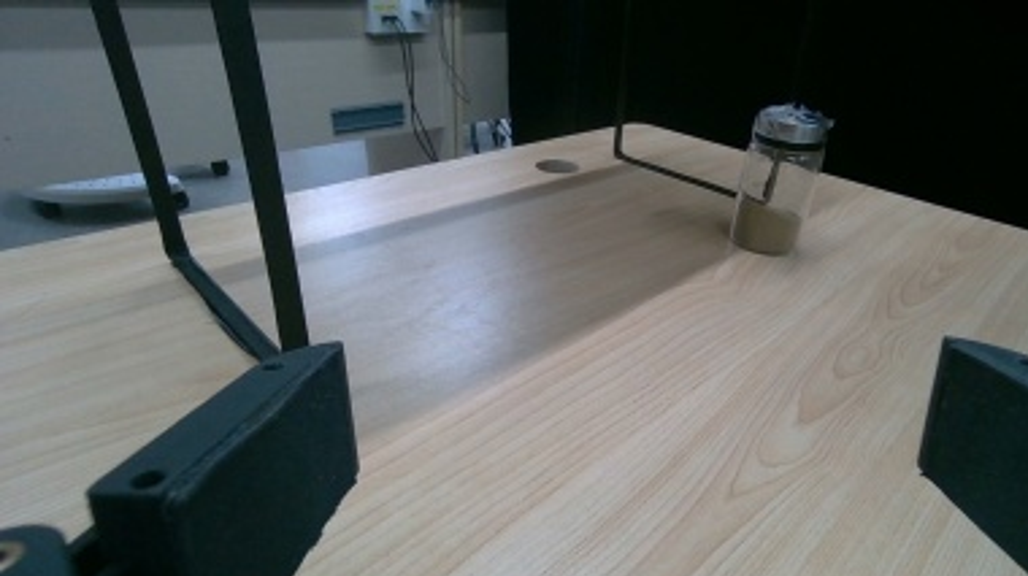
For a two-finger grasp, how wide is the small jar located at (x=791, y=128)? Around 5.7 centimeters
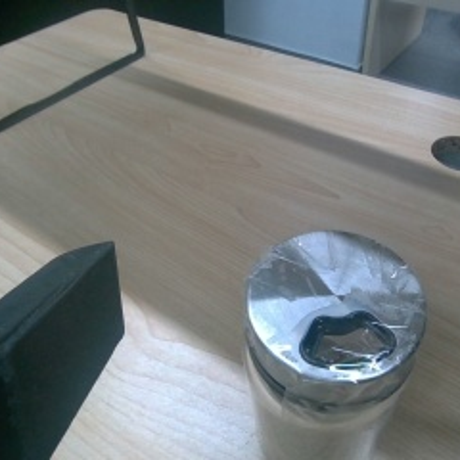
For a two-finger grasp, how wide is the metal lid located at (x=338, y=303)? Around 6.6 centimeters
